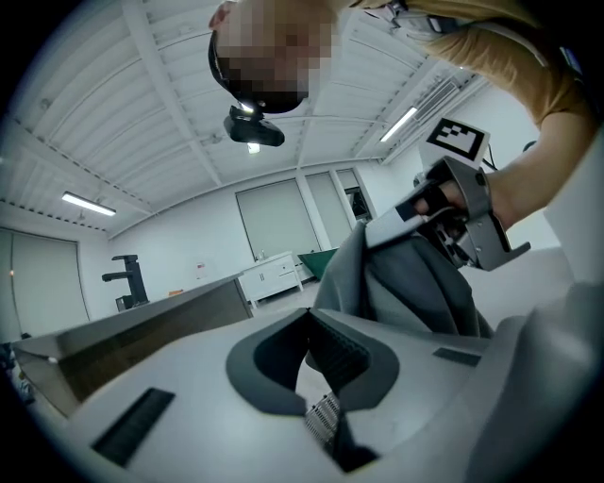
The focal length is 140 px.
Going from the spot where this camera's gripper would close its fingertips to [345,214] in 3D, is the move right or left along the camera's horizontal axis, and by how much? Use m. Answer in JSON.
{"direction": "right", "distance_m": 1.072}

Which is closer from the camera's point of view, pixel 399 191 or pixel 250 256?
pixel 250 256

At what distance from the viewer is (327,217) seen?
3.590 m

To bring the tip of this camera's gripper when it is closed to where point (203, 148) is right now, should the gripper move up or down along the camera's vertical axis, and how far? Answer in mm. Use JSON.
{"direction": "up", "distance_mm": 1552}

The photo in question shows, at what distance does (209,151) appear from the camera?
196.6 cm

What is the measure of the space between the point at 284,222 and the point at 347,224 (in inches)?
65.18

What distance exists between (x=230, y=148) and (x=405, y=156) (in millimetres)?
4612

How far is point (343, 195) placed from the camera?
11.990 ft

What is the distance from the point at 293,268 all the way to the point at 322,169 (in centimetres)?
274.4

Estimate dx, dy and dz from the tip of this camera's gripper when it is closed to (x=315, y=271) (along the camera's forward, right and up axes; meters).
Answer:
(2.590, 0.187, -0.558)

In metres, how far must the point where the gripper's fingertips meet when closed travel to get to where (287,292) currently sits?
2.941

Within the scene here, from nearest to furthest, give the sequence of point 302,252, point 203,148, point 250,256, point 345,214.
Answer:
1. point 203,148
2. point 250,256
3. point 302,252
4. point 345,214

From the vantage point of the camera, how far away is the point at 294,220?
3.399 m

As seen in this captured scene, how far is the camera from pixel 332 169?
3.695m

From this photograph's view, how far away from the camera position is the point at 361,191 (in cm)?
394.8

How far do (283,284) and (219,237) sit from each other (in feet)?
5.800

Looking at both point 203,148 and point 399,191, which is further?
point 399,191

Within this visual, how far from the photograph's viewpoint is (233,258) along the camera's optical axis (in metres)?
2.890

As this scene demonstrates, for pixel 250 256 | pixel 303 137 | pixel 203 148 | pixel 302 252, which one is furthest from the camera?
pixel 302 252

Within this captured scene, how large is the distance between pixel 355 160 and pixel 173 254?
541.5cm

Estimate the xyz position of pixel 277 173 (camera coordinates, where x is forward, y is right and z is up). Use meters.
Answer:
(3.372, -0.694, 1.675)

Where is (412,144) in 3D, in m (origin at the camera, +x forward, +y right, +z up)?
(3.041, 3.043, 2.694)

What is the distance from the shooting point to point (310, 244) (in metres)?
3.408

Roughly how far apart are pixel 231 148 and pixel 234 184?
1.086 metres

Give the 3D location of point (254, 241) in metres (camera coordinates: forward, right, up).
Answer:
(3.101, -1.149, -0.056)

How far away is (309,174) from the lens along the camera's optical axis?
355.4cm

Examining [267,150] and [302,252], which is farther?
[302,252]
